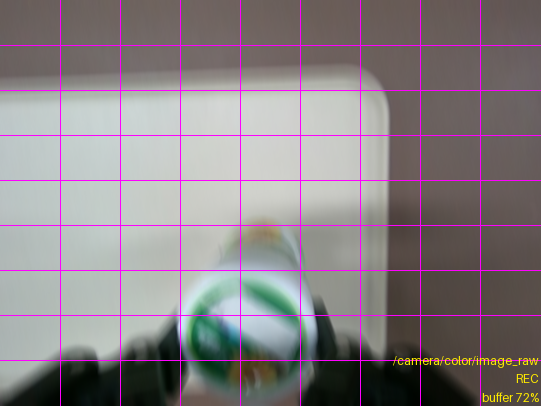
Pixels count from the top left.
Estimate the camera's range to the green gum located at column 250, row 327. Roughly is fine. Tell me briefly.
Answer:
Estimated at 11 centimeters.
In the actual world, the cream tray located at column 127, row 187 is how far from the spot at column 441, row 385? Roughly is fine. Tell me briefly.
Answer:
Just about 26 centimeters.
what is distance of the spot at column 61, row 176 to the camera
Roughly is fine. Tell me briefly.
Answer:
Estimated at 28 centimeters.
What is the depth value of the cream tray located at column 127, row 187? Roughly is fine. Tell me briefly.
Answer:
Estimated at 28 centimeters.
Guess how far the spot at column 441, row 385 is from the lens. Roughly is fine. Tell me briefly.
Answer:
Approximately 9 centimeters.
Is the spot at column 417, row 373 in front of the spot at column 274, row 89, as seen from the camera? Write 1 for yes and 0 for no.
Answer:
1
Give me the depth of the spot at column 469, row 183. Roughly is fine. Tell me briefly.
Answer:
About 28 centimeters.
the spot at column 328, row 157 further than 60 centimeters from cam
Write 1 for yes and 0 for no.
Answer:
0
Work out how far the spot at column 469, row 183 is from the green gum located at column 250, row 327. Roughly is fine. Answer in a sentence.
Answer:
It comes to 25 centimeters.
